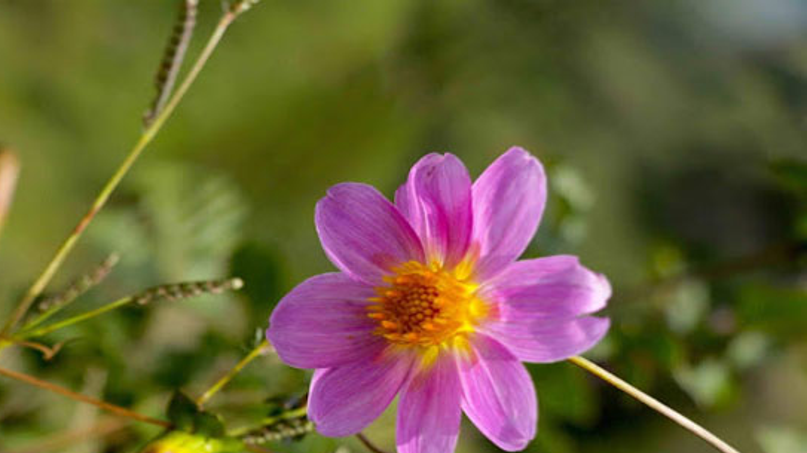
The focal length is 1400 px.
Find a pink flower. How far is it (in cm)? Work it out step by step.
Position in the image: (437, 308)
Opposite edges: (309, 409), (544, 201)
Apparent span = sqrt((544 - 309)^2 + (409 - 201)^2) = 314 px
Physical span ≈ 7.2 cm
Distance from the camera = focal length * physical span / apparent span = 1400 * 7.2 / 314 = 32.1 cm
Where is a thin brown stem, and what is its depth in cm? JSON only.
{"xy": [30, 293], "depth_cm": 37.1}
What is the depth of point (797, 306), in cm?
51.0
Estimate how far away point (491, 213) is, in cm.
30.7
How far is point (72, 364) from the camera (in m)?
0.527
